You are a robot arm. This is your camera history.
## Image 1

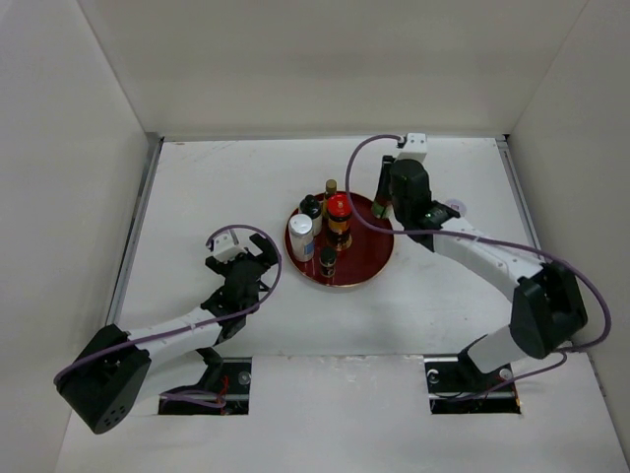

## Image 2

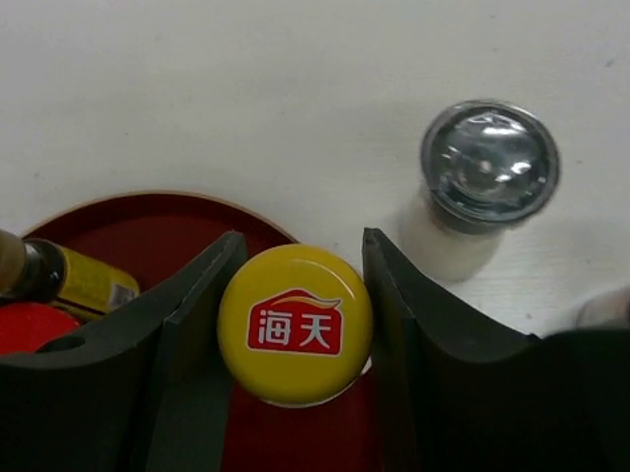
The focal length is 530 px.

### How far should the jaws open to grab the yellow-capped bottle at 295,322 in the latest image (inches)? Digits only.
1.2

